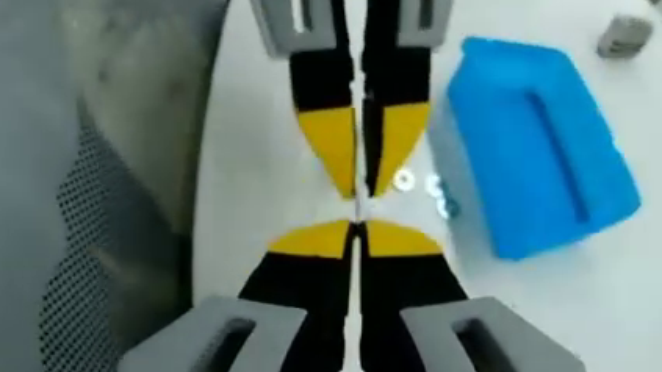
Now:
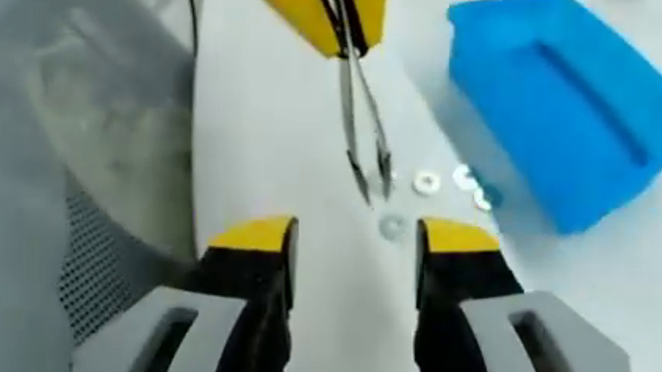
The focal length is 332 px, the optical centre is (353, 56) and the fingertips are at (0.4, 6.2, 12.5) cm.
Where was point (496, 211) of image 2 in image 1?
[452, 221]
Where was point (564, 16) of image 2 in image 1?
[558, 75]
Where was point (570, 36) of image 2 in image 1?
[558, 94]
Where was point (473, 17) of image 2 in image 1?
[482, 53]
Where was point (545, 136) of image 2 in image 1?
[510, 174]
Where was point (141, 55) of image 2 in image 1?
out of view
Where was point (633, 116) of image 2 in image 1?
[586, 180]
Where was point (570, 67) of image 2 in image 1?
[550, 121]
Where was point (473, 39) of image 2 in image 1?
[476, 72]
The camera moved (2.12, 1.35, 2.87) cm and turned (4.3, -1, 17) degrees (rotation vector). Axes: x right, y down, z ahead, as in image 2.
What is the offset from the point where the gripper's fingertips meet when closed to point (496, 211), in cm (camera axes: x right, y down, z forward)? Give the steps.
Match in image 1: (452, 221)
Lens distortion: noticeable, but triangulation still works here
With the camera's turn undone = (452, 221) rotated by (-4.3, 1, -17) degrees = (512, 215)
Disparity in x = 512 - 496 = 16 px
Pixels from centre = 512 - 353 = 159 px
Depth = (focal length * move right - pixels from centre * move ahead) / disparity = (332 * 2.12 - 159 * 2.87) / 16 = (703.84 - 456.33) / 16 = 247.51 / 16 = 15.5 cm
Right of the camera ≈ 7.8 cm
Down from the camera ≈ 8.5 cm
From the fingertips = (right, down, depth) - fingertips = (7.8, 8.5, 15.5) - (0.4, 6.2, 12.5) = (7.4, 2.3, 3.0) cm
Between the fingers? no
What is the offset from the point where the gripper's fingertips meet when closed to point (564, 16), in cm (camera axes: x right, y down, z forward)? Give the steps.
Match in image 1: (558, 75)
Lens distortion: noticeable, but triangulation still works here
With the camera's turn undone = (558, 75) rotated by (-4.3, 1, -17) degrees = (566, 38)
Disparity in y = 38 - 16 = 22 px
Pixels from centre = 38 - 56 = -18 px
Depth = (focal length * move down - pixels from centre * move ahead) / disparity = (332 * 1.35 - (-18) * 2.87) / 22 = (448.2 - (-51.66)) / 22 = 499.86 / 22 = 22.7 cm
Right of the camera ≈ 16.9 cm
Down from the camera ≈ -3.3 cm
From the fingertips = (right, down, depth) - fingertips = (16.9, -3.3, 22.7) - (0.4, 6.2, 12.5) = (16.5, -9.5, 10.2) cm
Between the fingers? no
